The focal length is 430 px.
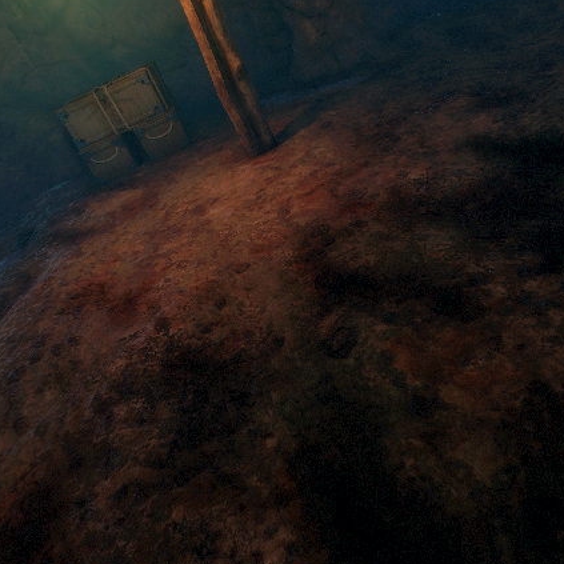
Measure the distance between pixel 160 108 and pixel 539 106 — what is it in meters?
6.89

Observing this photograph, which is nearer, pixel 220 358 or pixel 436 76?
pixel 220 358

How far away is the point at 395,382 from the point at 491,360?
54 cm

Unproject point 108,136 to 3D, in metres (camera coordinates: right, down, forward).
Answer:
(-3.68, -3.10, 8.75)

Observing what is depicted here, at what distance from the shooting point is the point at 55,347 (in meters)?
4.27

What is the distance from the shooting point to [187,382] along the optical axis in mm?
3386

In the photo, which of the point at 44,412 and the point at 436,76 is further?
the point at 436,76

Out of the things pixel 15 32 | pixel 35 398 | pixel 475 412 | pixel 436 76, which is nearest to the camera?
pixel 475 412

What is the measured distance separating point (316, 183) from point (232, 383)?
2.96 meters

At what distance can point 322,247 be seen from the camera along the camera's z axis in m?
4.20

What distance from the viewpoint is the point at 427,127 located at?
532cm

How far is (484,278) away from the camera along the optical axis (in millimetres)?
2974

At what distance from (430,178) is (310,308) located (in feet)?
6.75

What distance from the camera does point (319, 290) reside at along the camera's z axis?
3.68 metres

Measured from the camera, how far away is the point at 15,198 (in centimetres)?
1079

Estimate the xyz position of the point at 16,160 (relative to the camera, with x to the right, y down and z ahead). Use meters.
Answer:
(-7.07, -3.25, 10.97)

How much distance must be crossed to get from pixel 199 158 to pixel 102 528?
6.74 metres

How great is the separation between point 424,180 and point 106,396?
143 inches

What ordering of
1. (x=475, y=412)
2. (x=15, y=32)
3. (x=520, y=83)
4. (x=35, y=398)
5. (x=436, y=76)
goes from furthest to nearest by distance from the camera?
(x=15, y=32) > (x=436, y=76) > (x=520, y=83) > (x=35, y=398) > (x=475, y=412)

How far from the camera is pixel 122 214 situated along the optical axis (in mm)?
7114

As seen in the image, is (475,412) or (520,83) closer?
(475,412)

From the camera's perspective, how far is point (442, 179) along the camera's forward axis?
432 centimetres

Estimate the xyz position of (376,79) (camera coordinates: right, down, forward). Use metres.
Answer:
(1.78, -3.84, 7.82)
